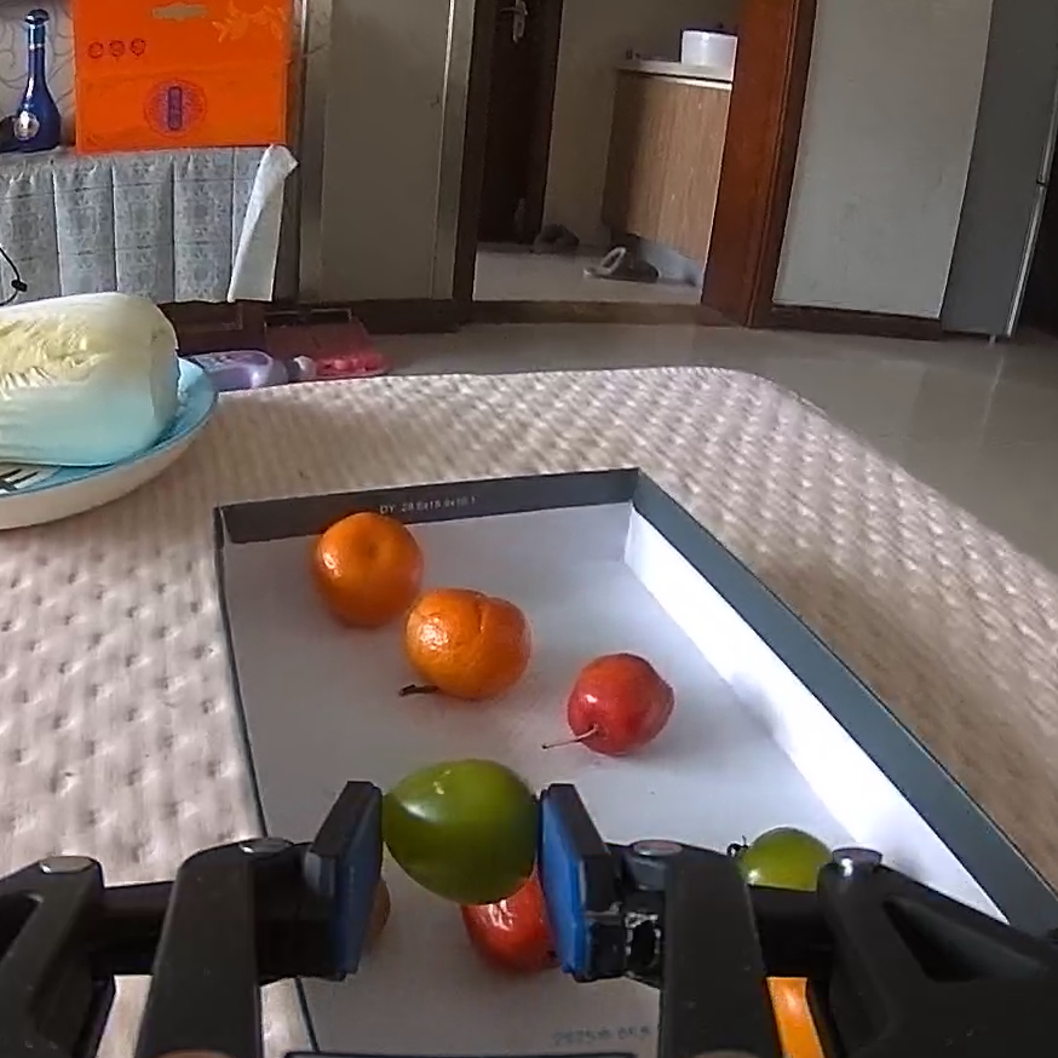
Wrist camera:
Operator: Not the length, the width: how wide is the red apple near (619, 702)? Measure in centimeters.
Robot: 3.1 centimeters
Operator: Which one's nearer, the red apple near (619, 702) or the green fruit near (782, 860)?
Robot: the green fruit
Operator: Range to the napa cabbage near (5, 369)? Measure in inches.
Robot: 14.7 inches
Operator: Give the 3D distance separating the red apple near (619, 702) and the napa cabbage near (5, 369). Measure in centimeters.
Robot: 31.1 centimeters
